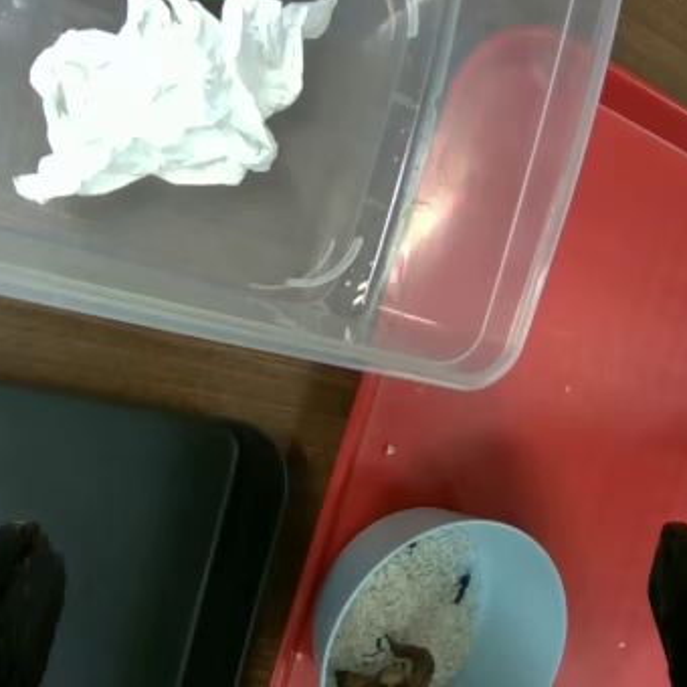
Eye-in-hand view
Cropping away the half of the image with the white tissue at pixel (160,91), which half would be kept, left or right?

right

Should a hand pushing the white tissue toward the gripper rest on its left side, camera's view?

yes

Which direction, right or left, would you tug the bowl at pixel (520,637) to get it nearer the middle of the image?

left

